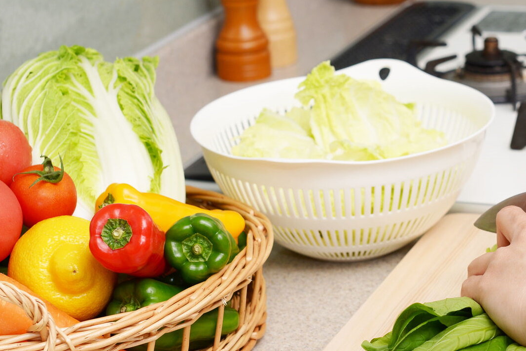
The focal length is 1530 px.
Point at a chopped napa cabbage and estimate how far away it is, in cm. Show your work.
Pixel: (337, 124)
Edge pixels: (242, 132), (443, 134)
Apparent size = sqrt((443 - 242)^2 + (134 - 132)^2) = 201 px
Physical size: about 17.0 cm
Depth = focal length * physical size / apparent size = 1530 * 17.0 / 201 = 129.4 cm
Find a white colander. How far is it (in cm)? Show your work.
Pixel: (350, 185)
Edge pixels: (215, 178), (478, 156)
Apparent size = sqrt((478 - 215)^2 + (178 - 156)^2) = 264 px
Physical size: about 21.3 cm
Depth = focal length * physical size / apparent size = 1530 * 21.3 / 264 = 123.4 cm
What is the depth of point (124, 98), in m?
1.240
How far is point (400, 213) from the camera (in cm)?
122.8
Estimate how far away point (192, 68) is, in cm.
171.2
